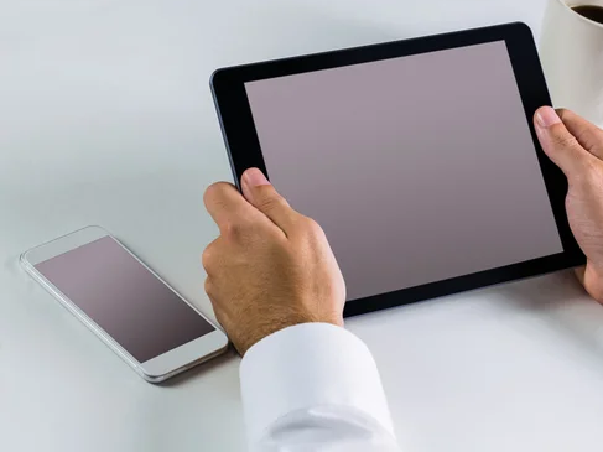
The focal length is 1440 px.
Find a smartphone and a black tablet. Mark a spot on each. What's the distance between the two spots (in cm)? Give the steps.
Smartphone: at (125, 304), depth ≈ 98.7 cm
Black tablet: at (409, 157), depth ≈ 103.2 cm
Difference in the image plane ≈ 22.1 cm
Depth difference = 103.2 - 98.7 = 4.5 cm
Straight-line distance = √(difference in the image plane² + depth difference²) = √(22.1² + 4.5²) = 22.6 cm
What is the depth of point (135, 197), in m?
1.07
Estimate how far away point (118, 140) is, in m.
1.11
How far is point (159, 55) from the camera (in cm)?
119.5
